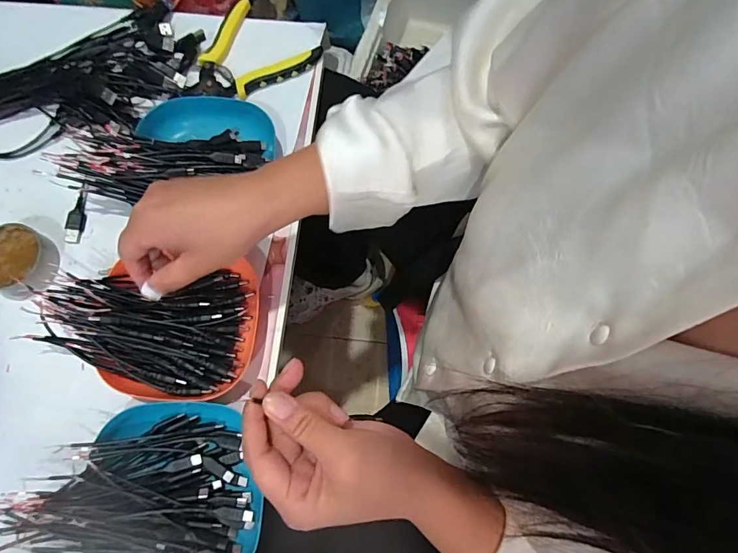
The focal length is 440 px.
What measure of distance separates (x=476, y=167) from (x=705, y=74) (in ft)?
0.588

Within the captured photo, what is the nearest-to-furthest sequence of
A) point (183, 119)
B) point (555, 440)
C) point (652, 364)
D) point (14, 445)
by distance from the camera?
1. point (652, 364)
2. point (555, 440)
3. point (14, 445)
4. point (183, 119)

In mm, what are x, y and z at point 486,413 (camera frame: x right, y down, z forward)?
(72, 85, 276)

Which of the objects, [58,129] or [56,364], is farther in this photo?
[58,129]

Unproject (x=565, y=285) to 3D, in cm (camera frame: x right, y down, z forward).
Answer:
(10.5, 0.5, 24.7)

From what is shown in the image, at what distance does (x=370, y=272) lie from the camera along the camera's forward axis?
0.860 meters

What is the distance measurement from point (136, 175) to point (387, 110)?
23.3 centimetres

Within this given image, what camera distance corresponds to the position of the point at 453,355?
13.08 inches

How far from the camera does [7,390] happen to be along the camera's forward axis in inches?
14.42

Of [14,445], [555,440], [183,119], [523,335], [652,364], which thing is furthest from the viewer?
[183,119]

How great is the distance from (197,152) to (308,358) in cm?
56.9

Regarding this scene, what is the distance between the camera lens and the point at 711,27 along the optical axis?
0.191 meters

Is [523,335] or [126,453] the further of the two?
[126,453]

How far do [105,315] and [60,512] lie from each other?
0.494 ft

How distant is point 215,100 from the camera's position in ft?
1.413

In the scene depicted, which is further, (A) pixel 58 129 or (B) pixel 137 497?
(A) pixel 58 129

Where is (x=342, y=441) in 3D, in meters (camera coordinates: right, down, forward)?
(-0.016, 0.096, 0.250)

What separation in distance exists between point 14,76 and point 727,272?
24.13 inches

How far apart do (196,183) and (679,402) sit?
296 millimetres

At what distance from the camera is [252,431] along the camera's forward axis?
0.250 metres

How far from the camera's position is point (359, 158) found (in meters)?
0.310

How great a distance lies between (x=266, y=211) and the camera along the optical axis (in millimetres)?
301

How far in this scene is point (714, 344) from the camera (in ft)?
0.633
